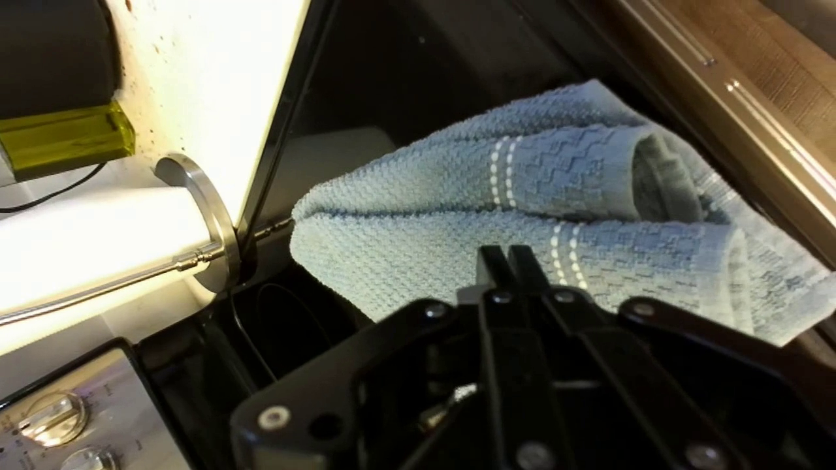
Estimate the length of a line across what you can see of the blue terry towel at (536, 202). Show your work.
Real span ≈ 23.1 cm
Opposite edges: (312, 189), (762, 217)
Span in pixels = √((762 - 312)² + (217 - 189)²) = 451 px
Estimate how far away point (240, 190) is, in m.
0.47
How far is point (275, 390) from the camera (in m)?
0.09
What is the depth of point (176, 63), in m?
0.46
